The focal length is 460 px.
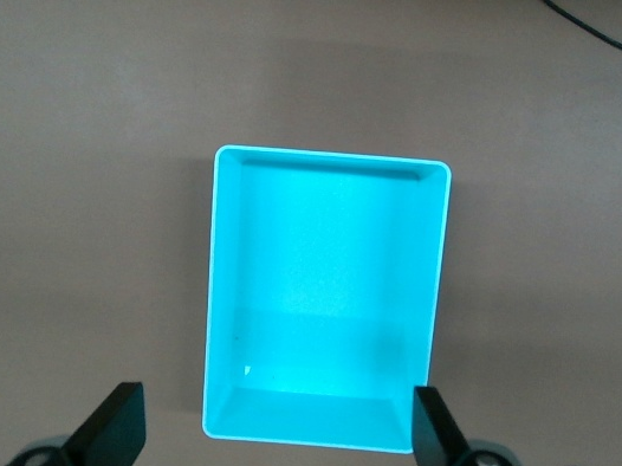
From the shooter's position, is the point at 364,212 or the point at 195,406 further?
the point at 195,406

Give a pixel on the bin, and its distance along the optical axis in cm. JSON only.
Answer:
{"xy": [328, 298], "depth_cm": 58.8}

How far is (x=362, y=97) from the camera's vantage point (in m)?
0.556

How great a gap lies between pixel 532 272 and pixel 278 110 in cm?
37.9

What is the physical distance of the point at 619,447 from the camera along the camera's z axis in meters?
0.602

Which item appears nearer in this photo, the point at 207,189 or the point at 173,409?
the point at 207,189

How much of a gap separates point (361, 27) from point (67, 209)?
0.432 m

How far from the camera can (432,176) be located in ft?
1.691

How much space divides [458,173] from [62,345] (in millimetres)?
562

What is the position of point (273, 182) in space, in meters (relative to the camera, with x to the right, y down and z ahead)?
(-0.046, -0.063, 0.571)

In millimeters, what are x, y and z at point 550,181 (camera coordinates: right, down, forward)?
(297, -64, 562)

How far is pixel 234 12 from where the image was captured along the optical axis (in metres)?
0.548

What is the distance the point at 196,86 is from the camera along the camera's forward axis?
22.05 inches

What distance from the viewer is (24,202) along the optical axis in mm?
585

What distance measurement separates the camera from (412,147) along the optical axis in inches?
22.11

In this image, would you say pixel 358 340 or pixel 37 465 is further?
pixel 358 340

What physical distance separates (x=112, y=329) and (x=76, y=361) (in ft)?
0.227

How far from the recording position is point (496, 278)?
57.9cm
